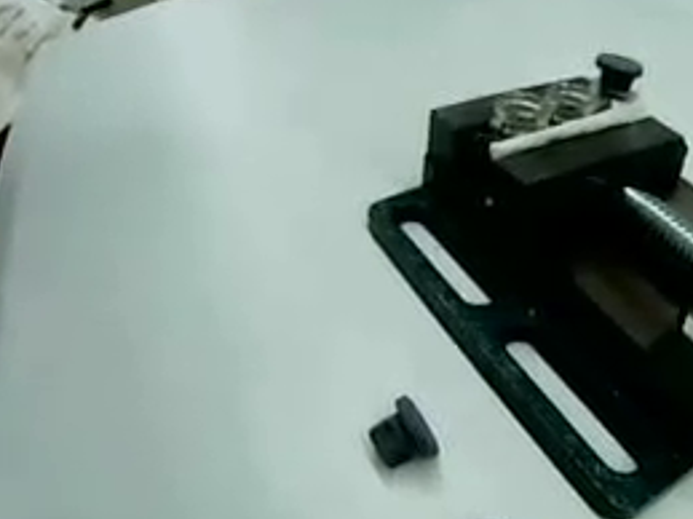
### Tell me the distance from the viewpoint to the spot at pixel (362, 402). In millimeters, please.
I'd estimate 165 mm.

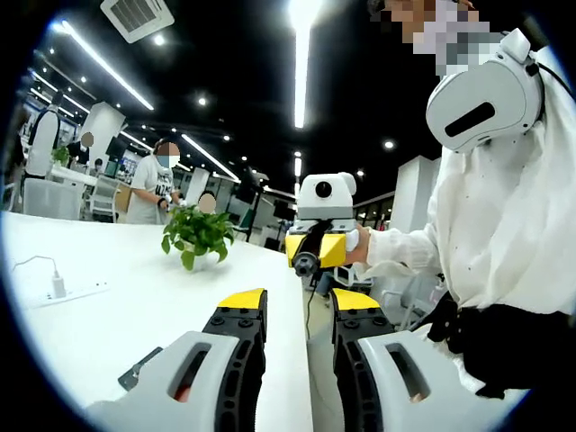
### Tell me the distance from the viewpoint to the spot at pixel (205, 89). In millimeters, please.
I'd estimate 2636 mm.

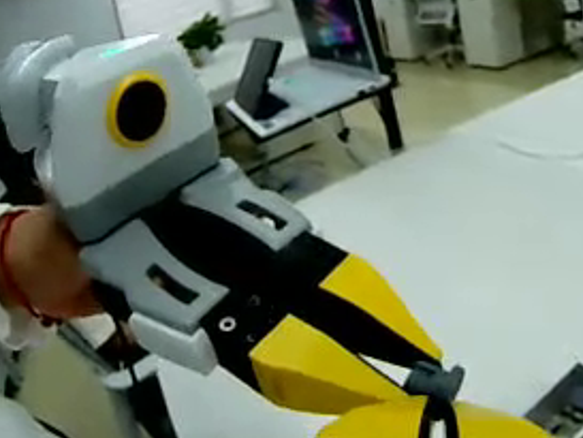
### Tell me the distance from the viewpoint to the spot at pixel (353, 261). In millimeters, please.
I'd estimate 161 mm.

